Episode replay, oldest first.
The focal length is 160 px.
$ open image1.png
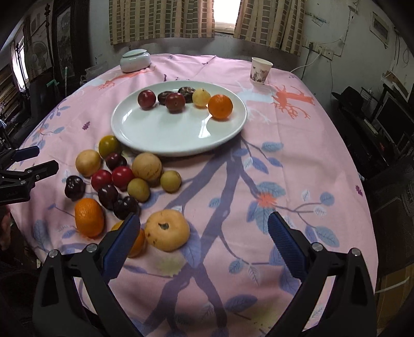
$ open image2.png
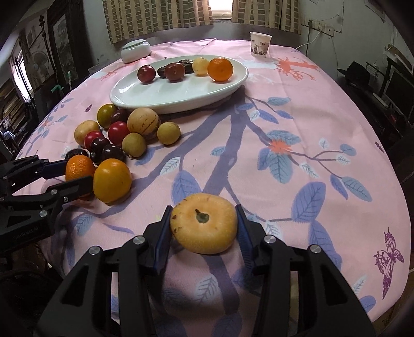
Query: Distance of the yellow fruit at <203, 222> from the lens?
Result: 0.095 meters
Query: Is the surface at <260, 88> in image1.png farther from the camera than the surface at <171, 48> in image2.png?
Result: no
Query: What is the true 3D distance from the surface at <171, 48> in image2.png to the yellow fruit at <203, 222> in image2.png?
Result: 0.699 meters
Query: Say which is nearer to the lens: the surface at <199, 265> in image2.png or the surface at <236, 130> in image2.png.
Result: the surface at <199, 265> in image2.png
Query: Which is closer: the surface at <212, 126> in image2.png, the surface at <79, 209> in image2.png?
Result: the surface at <79, 209> in image2.png
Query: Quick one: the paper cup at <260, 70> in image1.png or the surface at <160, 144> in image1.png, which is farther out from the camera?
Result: the paper cup at <260, 70> in image1.png
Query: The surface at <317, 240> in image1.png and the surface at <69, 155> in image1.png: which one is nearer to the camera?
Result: the surface at <317, 240> in image1.png
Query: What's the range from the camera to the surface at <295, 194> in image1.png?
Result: 0.197 meters
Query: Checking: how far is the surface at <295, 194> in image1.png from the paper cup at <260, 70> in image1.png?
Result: 0.408 meters
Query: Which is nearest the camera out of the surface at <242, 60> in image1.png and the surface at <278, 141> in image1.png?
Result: the surface at <278, 141> in image1.png
